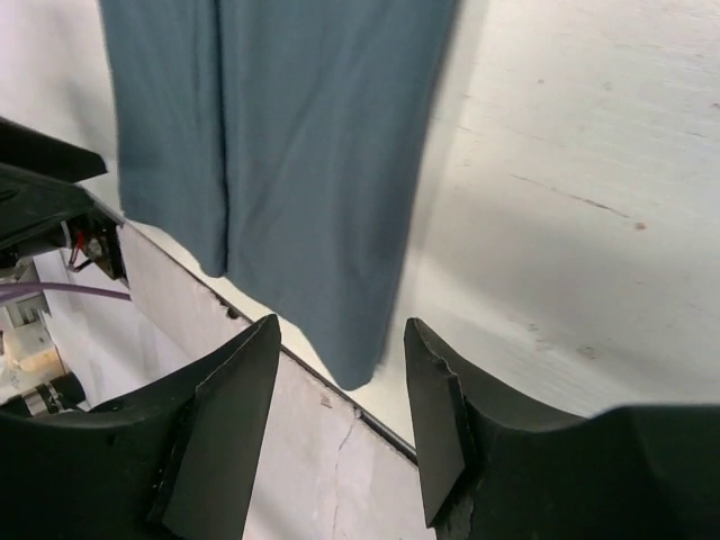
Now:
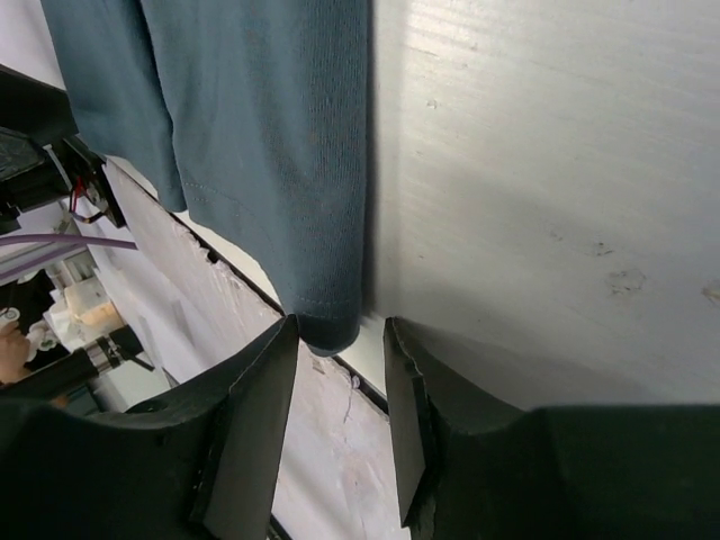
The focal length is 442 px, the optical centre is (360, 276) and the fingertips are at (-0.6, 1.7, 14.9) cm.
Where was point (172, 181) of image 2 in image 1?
[218, 255]
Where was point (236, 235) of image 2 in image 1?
[274, 301]
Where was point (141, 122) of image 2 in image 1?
[198, 209]
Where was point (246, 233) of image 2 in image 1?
[286, 300]
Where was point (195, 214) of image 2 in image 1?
[240, 283]
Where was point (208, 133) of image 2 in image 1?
[269, 226]
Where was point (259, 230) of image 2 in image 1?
[301, 299]
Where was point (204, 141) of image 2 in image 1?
[264, 232]
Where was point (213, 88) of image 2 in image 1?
[287, 193]
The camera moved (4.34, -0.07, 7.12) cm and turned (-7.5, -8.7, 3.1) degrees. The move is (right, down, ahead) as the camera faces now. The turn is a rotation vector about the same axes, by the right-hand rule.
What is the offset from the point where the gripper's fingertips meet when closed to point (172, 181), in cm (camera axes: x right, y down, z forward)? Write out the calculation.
Same point in image 1: (218, 255)
Lens distortion: small
With the camera's turn undone = (218, 255) rotated by (7.5, 8.7, -3.1) degrees = (285, 204)
Shift in x = 285 - 172 = 113 px
Pixels from centre = 285 - 360 = -75 px
Depth = (focal length * move right - pixels from centre * move ahead) / shift = (442 * 4.34 - (-75) * 7.12) / 113 = (1918.28 - (-534)) / 113 = 2452.28 / 113 = 21.7 cm
Right of the camera = (x - centre x) * depth / focal length = (172 - 360) * 21.7 / 442 = -9.2 cm
Down from the camera = (y - centre y) * depth / focal length = (181 - 276) * 21.7 / 442 = -4.7 cm
From the fingertips = (right, down, depth) - fingertips = (-9.2, -4.7, 21.7) - (-0.6, 1.7, 14.9) = (-8.6, -6.4, 6.8) cm
Would the fingertips close on that exact spot? no
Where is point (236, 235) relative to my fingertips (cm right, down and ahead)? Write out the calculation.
Same point in image 1: (274, 301)
Lens distortion: small
With the camera's turn undone = (274, 301) rotated by (7.5, 8.7, -3.1) degrees = (342, 246)
Shift in x = 342 - 236 = 106 px
Pixels from centre = 342 - 360 = -18 px
Depth = (focal length * move right - pixels from centre * move ahead) / shift = (442 * 4.34 - (-18) * 7.12) / 106 = (1918.28 - (-128.16)) / 106 = 2046.44 / 106 = 19.3 cm
Right of the camera = (x - centre x) * depth / focal length = (236 - 360) * 19.3 / 442 = -5.4 cm
Down from the camera = (y - centre y) * depth / focal length = (235 - 276) * 19.3 / 442 = -1.8 cm
From the fingertips = (right, down, depth) - fingertips = (-5.4, -1.8, 19.3) - (-0.6, 1.7, 14.9) = (-4.8, -3.5, 4.4) cm
Would the fingertips close on that exact spot? no
